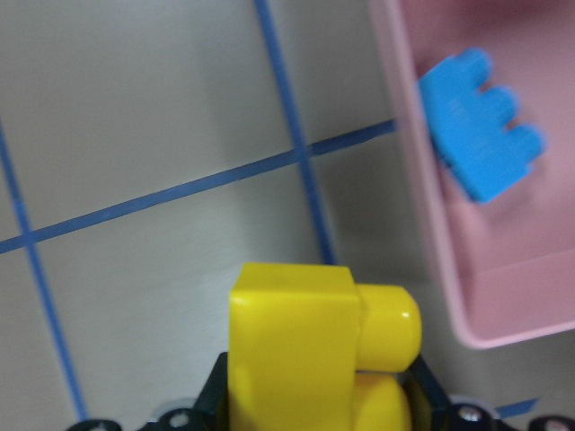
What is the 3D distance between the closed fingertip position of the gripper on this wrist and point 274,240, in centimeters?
17.9

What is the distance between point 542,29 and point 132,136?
12.56 inches

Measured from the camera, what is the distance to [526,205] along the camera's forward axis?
1.020ft

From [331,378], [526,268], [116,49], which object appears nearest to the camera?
[331,378]

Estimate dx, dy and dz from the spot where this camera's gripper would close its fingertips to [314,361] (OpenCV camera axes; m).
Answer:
(-0.005, -0.013, -0.033)

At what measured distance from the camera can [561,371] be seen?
322 mm

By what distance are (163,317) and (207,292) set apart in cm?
4.4

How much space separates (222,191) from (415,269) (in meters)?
0.164

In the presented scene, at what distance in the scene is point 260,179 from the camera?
0.330 metres

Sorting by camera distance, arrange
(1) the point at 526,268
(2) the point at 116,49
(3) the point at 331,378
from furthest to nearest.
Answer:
(2) the point at 116,49 > (1) the point at 526,268 > (3) the point at 331,378

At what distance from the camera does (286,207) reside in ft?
1.082

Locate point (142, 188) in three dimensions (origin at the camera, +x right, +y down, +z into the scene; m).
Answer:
(-0.120, -0.024, 0.339)

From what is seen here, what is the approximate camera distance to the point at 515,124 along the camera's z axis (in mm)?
306

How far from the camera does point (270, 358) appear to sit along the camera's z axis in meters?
0.127

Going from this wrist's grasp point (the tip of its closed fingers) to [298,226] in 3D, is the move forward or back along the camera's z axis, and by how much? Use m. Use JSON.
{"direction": "forward", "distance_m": 0.170}

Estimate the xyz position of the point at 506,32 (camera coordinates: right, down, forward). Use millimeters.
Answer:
(157, -134, 302)

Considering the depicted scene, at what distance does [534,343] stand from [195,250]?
276mm

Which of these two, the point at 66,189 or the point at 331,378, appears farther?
the point at 66,189

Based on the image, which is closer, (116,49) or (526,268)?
(526,268)

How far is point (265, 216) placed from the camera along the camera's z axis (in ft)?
1.089

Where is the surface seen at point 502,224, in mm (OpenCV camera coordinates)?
(160, 6, 314)

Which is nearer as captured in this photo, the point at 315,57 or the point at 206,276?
the point at 315,57

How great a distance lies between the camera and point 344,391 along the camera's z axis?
5.01 inches

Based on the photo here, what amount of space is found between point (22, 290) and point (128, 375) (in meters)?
0.116

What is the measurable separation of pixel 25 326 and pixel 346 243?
284 mm

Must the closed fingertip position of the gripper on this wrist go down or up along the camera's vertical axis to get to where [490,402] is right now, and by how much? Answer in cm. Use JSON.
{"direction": "down", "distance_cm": 8.9}

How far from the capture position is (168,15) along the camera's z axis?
0.325m
